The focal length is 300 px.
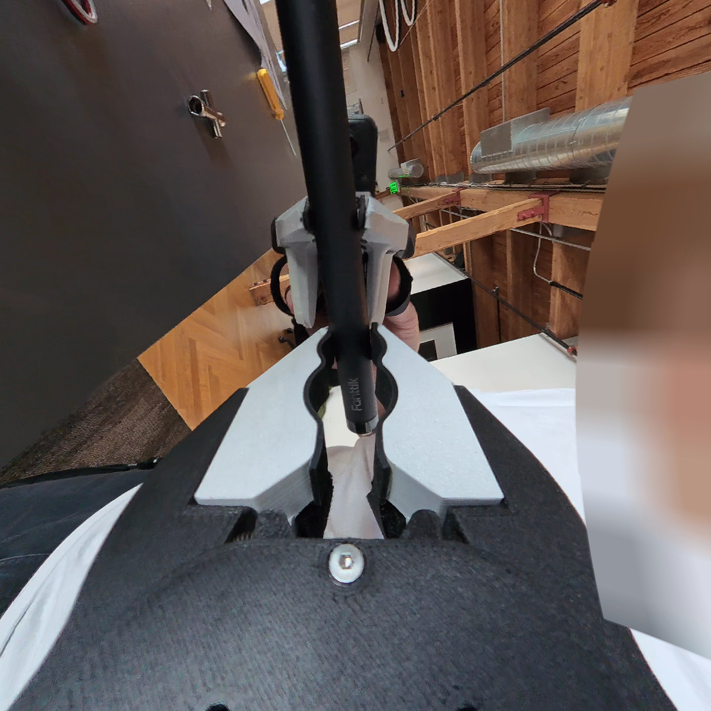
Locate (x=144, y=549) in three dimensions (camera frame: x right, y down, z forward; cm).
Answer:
(-3.9, 3.6, 5.6)

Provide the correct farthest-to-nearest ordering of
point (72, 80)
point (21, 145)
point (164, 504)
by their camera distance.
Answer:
point (72, 80), point (21, 145), point (164, 504)

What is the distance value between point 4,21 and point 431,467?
6.89 inches

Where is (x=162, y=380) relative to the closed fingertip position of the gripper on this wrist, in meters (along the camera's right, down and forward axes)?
(-0.975, 0.142, 1.351)

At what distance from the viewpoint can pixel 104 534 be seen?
0.23 m

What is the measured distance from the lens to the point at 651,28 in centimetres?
201.1

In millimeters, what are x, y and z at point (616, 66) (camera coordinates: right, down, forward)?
(1923, -2136, 2201)

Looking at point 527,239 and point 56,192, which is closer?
point 56,192

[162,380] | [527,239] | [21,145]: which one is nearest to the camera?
[21,145]

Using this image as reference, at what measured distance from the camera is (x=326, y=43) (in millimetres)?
81

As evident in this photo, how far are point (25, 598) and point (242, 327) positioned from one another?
2558 millimetres

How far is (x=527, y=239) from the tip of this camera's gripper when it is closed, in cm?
466.5

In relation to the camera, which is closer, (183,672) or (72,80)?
(183,672)

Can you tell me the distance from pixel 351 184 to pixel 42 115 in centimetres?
9.7

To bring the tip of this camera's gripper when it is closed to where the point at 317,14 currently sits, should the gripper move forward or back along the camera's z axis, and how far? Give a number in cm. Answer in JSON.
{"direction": "back", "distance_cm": 7.4}

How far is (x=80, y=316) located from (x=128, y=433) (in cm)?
146.8

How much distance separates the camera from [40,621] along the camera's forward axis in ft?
0.63

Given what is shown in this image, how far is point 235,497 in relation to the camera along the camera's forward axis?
2.53 inches

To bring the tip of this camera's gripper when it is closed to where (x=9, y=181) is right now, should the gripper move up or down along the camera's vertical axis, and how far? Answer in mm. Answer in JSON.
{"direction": "up", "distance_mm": 31}

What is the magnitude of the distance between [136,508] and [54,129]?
12.0 centimetres

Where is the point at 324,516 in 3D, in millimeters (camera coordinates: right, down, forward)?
(-22, 113, 211)

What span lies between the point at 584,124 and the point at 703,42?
690 mm

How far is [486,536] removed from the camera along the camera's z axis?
0.06 metres

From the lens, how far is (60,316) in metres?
0.08

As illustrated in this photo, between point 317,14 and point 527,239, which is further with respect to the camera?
point 527,239

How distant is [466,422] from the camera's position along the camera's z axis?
0.08 metres

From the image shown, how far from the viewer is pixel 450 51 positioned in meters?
4.80
